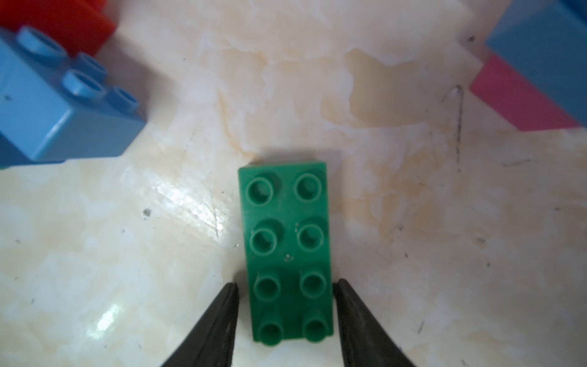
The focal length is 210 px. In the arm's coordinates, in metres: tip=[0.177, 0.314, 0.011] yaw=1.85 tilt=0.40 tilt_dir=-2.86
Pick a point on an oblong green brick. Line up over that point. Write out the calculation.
Oblong green brick: at (287, 250)
Where the gripper would land: (288, 295)
Gap right in the image ≈ 0.000 m
Gap up in the image ≈ 0.026 m
Image right, in the arm's axes = (cos(yaw), sin(yaw)) = (cos(1.85), sin(1.85)) = (-0.276, 0.961)
Image up, in the arm's axes = (-sin(yaw), cos(yaw)) = (-0.961, -0.276)
Move = gap right · image right + gap up · image up = 0.000 · (-0.276, 0.961) + 0.026 · (-0.961, -0.276) = (-0.025, -0.007) m
Target = tip + move = (0.177, 0.314) + (-0.025, -0.007) = (0.152, 0.307) m
Distance to move = √((-0.025)² + (-0.007)²) = 0.026 m
Already lined up (within 0.02 m)? 0.026 ≥ 0.02, so no
